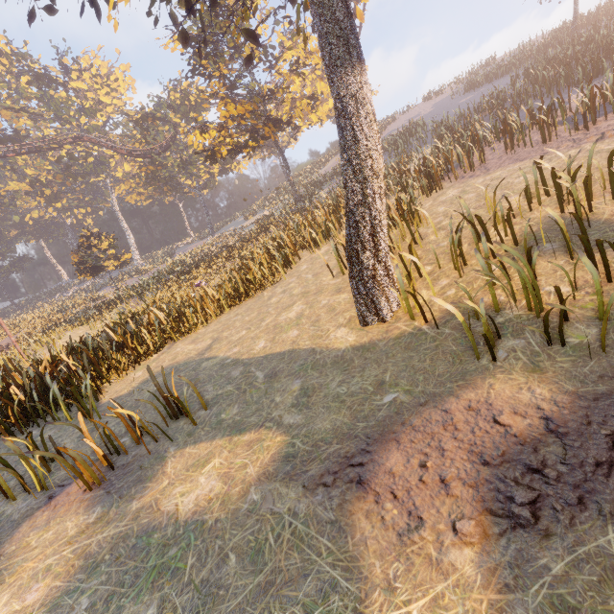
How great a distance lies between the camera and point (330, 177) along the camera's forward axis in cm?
3297

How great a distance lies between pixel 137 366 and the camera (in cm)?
949

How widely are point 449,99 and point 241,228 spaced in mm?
30946

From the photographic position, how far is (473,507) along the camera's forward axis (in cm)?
252

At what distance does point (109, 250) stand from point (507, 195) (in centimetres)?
3749

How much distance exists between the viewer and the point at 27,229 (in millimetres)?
66000

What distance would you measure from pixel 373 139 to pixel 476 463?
14.9ft

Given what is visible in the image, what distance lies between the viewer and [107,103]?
1959 inches

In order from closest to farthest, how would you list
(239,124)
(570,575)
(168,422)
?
(570,575)
(168,422)
(239,124)

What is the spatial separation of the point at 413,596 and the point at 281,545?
121cm

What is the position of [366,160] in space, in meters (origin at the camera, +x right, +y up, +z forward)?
(0.92, 2.29, 4.81)

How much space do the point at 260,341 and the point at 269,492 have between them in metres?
4.32

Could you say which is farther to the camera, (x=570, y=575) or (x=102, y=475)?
(x=102, y=475)

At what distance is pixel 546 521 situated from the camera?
7.39 feet

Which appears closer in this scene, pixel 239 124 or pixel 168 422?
pixel 168 422

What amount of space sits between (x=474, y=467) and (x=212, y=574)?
8.50ft

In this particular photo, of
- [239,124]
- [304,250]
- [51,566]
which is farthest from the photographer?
[239,124]

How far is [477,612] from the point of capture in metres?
1.97

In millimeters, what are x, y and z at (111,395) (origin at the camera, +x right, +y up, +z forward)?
(-5065, -2302, 7965)

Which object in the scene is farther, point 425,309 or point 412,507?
point 425,309

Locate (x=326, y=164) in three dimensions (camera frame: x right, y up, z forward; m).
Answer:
(3.07, 22.22, 47.88)

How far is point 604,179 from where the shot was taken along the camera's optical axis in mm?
5773

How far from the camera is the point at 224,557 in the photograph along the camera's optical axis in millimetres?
2932
